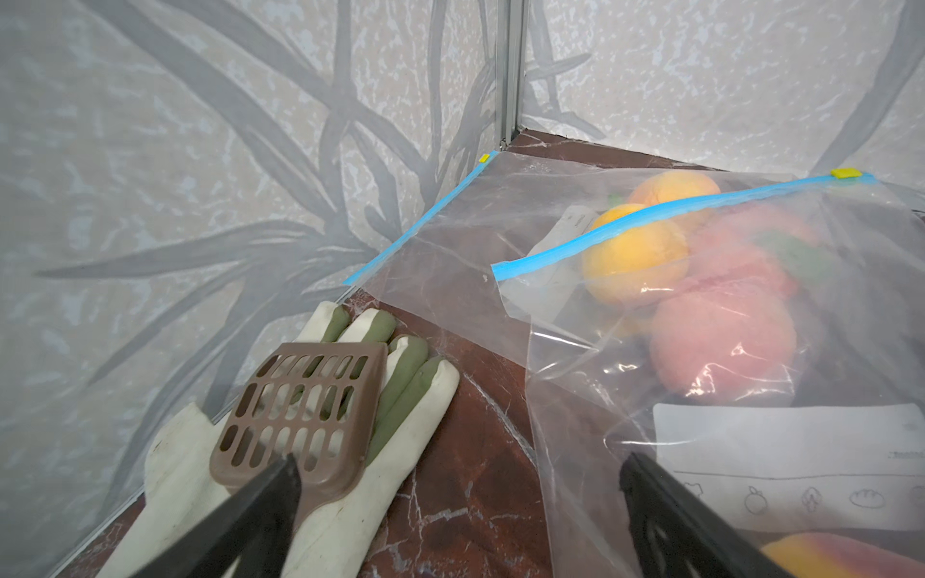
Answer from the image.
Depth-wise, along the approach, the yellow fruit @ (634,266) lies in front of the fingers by 145 millimetres.
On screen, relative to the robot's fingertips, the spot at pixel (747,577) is lower.
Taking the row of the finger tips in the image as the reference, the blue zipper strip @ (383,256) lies above it.
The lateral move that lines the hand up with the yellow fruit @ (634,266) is 121 millimetres right.
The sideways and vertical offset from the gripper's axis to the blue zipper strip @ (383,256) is 79 millimetres left and 36 millimetres down.
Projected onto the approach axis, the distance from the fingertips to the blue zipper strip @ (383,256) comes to 249 millimetres.
